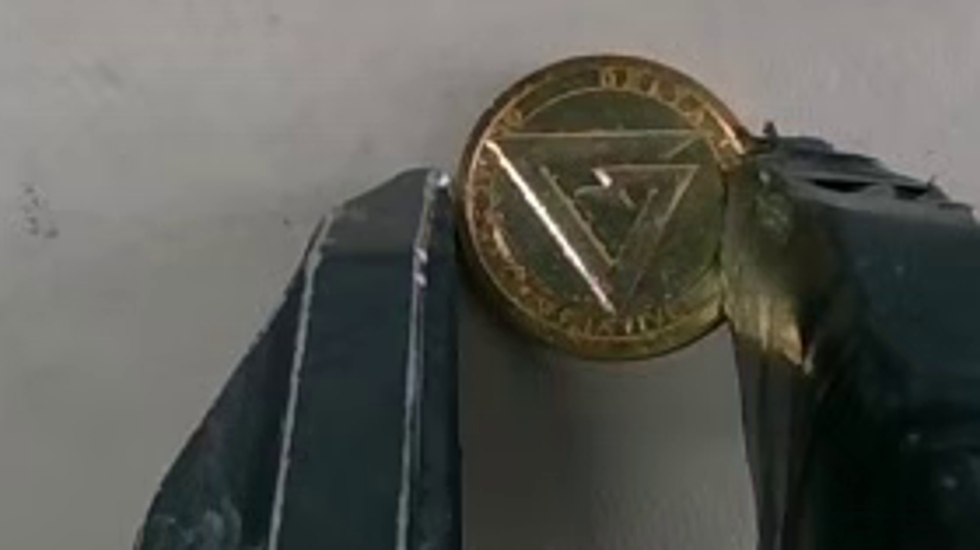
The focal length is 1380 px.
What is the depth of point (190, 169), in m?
0.11
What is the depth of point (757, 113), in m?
0.11
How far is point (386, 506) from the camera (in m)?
0.06
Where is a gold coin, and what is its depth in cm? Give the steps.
Pixel: (593, 208)
Endpoints: (574, 353), (616, 59)
Size in pixels = √((616 − 574)² + (353 − 59)²) = 297 px
True size ≈ 2.2 cm
Depth = focal length × true size / size in pixels = 1380 × 2.2 / 297 = 10.2 cm
